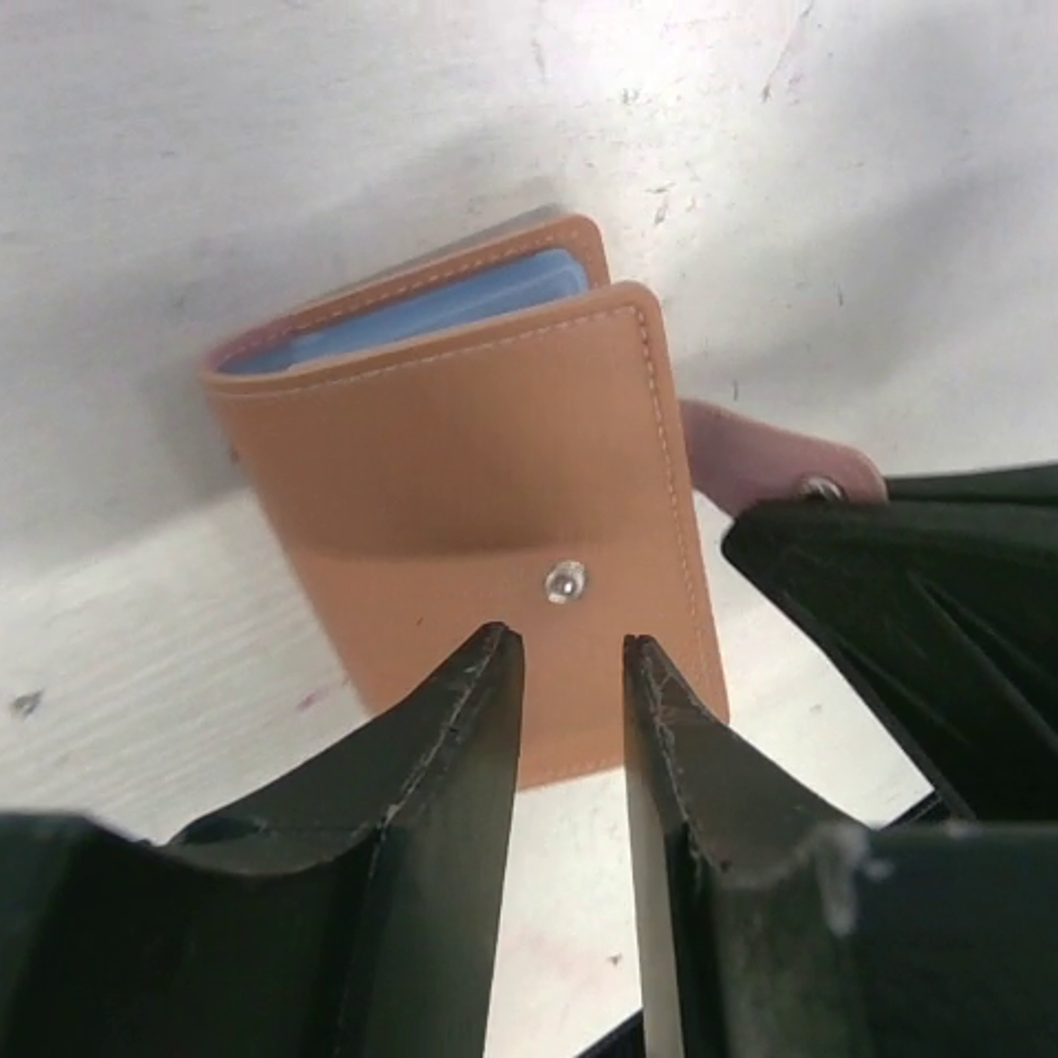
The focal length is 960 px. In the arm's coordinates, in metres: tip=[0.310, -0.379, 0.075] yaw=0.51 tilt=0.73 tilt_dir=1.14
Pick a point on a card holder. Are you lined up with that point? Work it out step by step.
Card holder: at (446, 413)
Going straight down, the gripper lands at: (488, 582)
Gap right in the image ≈ -0.006 m
Gap up in the image ≈ 0.033 m
Image right, in the arm's axes = (cos(yaw), sin(yaw)) = (cos(0.51), sin(0.51)) = (0.873, 0.488)
Image up, in the arm's axes = (-sin(yaw), cos(yaw)) = (-0.488, 0.873)
Move = gap right · image right + gap up · image up = -0.006 · (0.873, 0.488) + 0.033 · (-0.488, 0.873) = (-0.021, 0.026) m
New position = tip + move = (0.310, -0.379) + (-0.021, 0.026) = (0.289, -0.353) m
Length of the move = √((-0.021)² + 0.026²) = 0.033 m
Lined up (within 0.02 m)? 0.033 ≥ 0.02, so no
